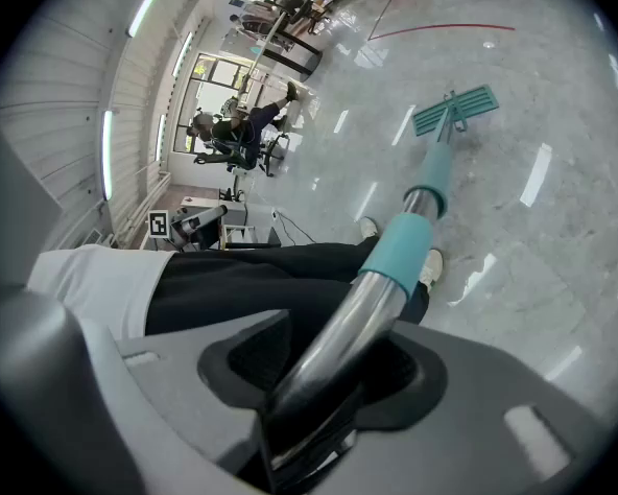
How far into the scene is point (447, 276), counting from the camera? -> Somewhere near 0.543 metres.
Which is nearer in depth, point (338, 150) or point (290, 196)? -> Point (338, 150) is closest.
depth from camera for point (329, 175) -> The depth is 1.164 metres.
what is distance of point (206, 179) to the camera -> Roughly 4.715 metres from the viewpoint.
